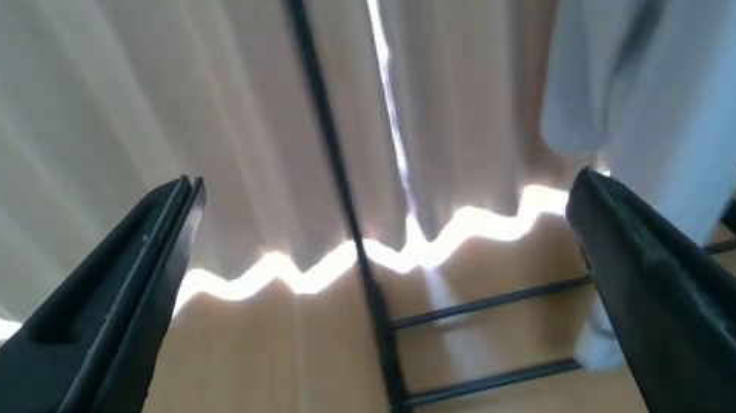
Subtracting the depth of the point at (x=590, y=218) from that of the point at (x=314, y=246) gives 35.0 inches.
Between the point at (x=186, y=326) and the point at (x=527, y=19), the one more in the foreground is the point at (x=527, y=19).
The photo places the point at (x=23, y=161) at a depth of 32.5 inches.
The point at (x=480, y=131) has a depth from the camera of 36.7 inches.
The depth at the point at (x=397, y=89) is 32.7 inches.
distance from the point at (x=590, y=218) to the point at (x=23, y=161) is roughly 36.9 inches
